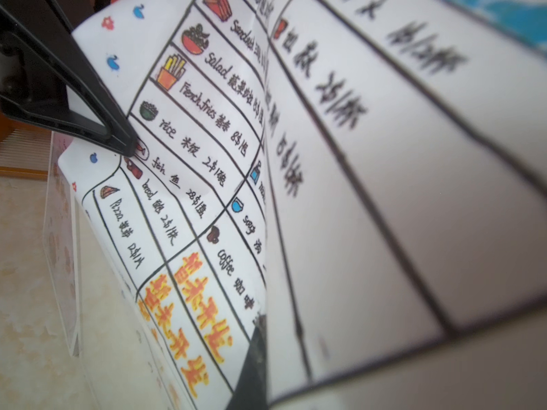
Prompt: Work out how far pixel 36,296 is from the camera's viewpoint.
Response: 14.8 inches.

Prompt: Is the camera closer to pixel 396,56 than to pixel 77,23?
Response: Yes.

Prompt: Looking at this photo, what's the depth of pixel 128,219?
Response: 5.8 inches.

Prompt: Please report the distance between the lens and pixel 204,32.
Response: 4.7 inches.

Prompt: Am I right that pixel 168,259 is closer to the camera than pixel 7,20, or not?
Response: No.

